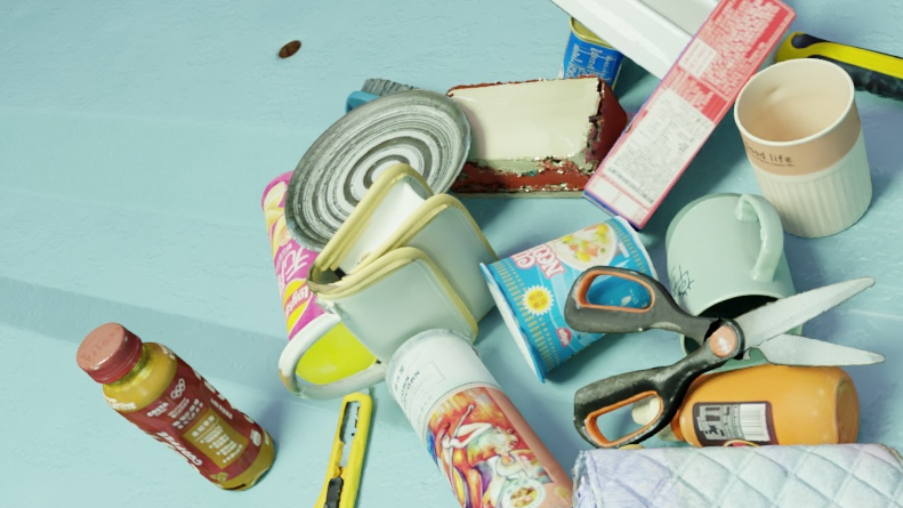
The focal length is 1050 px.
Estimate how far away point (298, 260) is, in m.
0.867
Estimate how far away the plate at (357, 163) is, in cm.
88.8
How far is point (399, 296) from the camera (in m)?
0.741
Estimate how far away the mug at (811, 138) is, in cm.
76.6
